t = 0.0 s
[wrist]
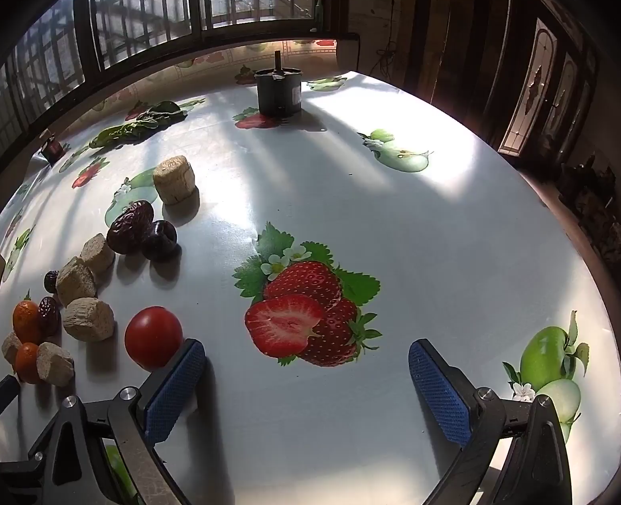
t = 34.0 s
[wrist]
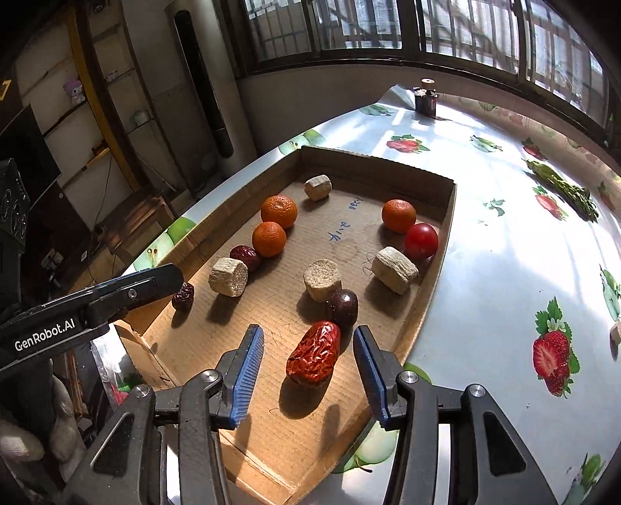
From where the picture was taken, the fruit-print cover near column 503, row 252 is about 180 mm away.
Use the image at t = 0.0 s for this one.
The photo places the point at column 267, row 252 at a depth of 146 mm.
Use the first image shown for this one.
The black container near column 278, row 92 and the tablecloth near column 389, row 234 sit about 231 mm from each other.
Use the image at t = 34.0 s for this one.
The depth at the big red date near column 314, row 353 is 133 mm.
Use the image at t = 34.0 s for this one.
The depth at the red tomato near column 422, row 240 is 177 mm.
